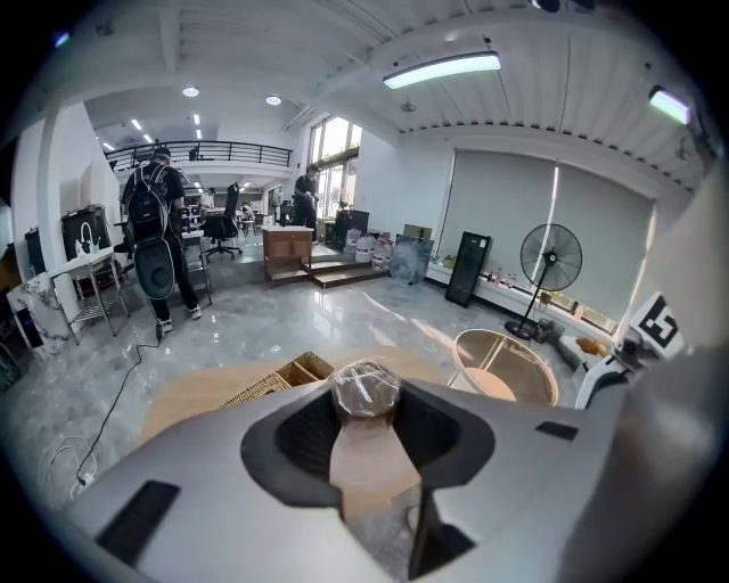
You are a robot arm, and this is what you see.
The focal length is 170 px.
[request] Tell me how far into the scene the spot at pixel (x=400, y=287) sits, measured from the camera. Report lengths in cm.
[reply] 282.4 centimeters
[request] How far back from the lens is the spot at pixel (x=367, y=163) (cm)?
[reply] 366.4 centimeters
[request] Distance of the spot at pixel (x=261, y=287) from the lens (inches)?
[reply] 84.4 inches
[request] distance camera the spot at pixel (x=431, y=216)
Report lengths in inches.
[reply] 117.9 inches
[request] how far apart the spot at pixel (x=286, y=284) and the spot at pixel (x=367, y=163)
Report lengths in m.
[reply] 3.567 meters
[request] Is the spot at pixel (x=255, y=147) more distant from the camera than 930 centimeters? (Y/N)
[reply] N
